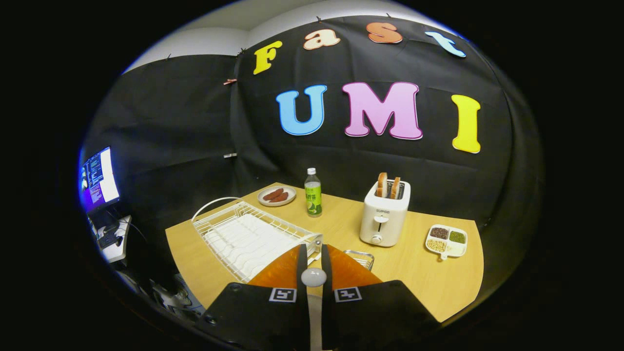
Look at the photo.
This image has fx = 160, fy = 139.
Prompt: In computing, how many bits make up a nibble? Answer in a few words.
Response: Four bits

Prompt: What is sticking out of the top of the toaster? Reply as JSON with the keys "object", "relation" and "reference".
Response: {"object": "bread slices", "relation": "in", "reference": "toaster"}

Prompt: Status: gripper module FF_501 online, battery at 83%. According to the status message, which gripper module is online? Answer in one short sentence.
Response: The gripper module online is FF_501.

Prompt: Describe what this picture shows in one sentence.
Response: A fisheye view shows a gripper in front of a wooden table holding a wire rack, a plate of food, a green-labelled bottle, a toaster and a divided dish, with colourful letters on a black curtain behind.

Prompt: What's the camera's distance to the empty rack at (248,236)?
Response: 47.8 centimeters

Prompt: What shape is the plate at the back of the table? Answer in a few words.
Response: Round

